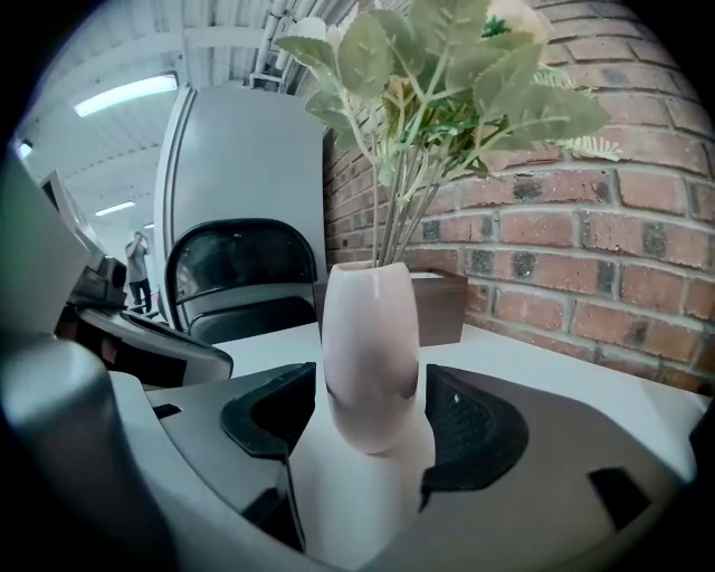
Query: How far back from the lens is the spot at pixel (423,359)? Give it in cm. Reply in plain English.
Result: The estimated depth of the spot at pixel (423,359) from the camera is 19.0 cm.
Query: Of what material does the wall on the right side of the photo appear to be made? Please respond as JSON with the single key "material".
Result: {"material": "brick"}
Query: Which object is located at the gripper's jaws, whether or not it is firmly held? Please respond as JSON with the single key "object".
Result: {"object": "pale vase containing leafy stems"}
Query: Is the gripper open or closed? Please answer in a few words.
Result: The gripper is open.
